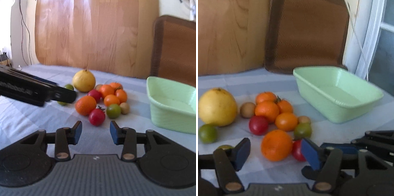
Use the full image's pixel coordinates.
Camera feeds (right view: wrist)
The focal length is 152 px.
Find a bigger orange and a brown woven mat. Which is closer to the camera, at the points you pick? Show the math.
Bigger orange: at (277, 145), depth ~ 17.4 cm
Brown woven mat: at (307, 35), depth ~ 48.4 cm
Comparison: 17.4 < 48.4
Closer: bigger orange
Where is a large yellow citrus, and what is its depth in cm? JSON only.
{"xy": [217, 107], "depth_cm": 20.4}
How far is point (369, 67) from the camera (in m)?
0.585
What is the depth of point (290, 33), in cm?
45.7
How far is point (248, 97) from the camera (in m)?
0.318
